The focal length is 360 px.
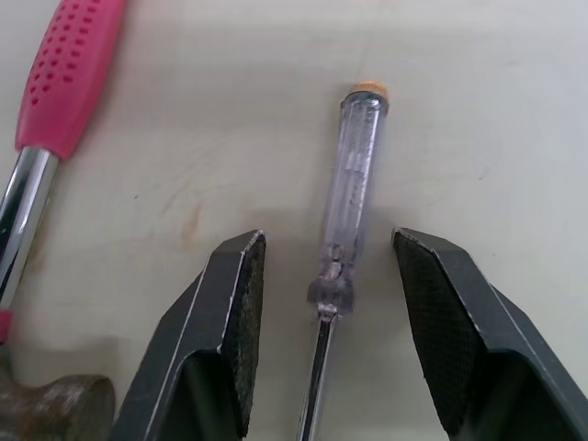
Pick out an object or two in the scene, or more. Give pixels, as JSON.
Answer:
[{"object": "clear-handled screwdriver", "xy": [354, 185]}]

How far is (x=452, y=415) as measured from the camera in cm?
6.5

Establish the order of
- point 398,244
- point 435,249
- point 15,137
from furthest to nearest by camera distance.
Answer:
point 15,137 > point 398,244 > point 435,249

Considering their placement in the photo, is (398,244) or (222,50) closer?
(398,244)

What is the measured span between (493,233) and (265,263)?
0.215 feet

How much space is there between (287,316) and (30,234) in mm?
77

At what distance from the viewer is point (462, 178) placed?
0.108m

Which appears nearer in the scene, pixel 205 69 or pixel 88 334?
pixel 88 334

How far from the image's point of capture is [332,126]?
11.4 cm

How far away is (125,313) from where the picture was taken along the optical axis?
0.318 feet

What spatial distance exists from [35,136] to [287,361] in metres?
0.098

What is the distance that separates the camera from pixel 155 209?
0.351 feet

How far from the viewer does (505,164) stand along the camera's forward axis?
109 mm

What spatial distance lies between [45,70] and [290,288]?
4.04 inches

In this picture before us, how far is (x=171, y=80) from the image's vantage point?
0.121 meters

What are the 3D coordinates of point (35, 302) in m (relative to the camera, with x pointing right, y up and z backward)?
(-0.072, -0.023, -0.097)

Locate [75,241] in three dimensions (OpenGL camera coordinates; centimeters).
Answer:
(-6.4, -0.6, -10.3)

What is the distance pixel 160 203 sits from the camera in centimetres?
10.8
